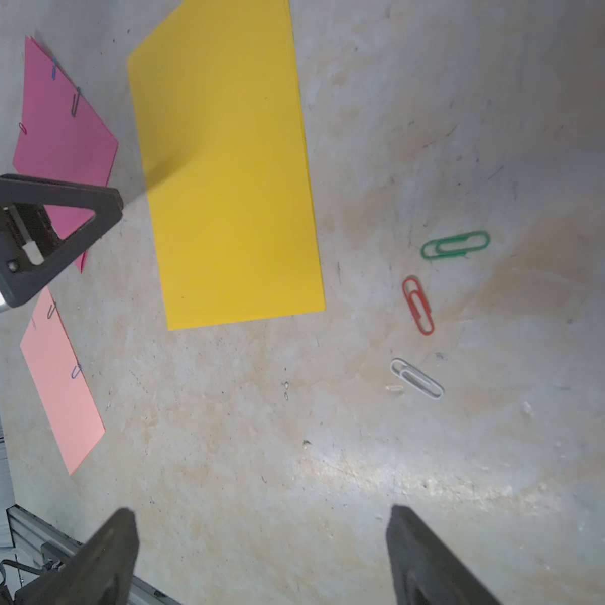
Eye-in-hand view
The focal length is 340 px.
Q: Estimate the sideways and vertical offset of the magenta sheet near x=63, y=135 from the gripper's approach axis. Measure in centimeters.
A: 21.9cm left; 9.2cm up
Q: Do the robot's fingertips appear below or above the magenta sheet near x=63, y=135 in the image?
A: below
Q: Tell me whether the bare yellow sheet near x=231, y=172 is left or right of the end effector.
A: left
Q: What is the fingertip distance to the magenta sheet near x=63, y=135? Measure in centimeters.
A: roughly 41.8cm
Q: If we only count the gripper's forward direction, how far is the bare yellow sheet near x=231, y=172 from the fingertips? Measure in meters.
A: roughly 0.182m
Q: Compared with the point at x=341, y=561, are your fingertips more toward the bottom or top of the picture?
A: top
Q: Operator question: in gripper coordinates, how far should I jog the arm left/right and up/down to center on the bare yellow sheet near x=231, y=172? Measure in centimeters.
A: 2.4cm left; 6.9cm up
